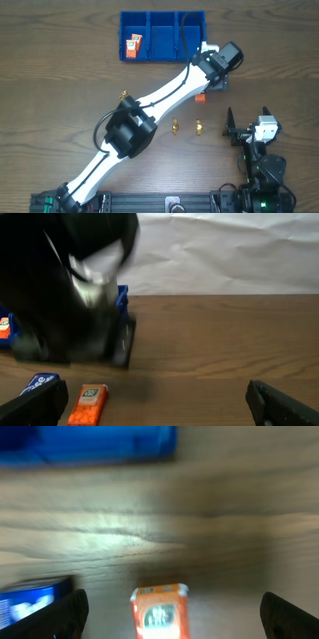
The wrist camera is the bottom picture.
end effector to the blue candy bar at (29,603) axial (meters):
0.013
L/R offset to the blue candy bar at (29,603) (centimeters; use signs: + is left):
9.2
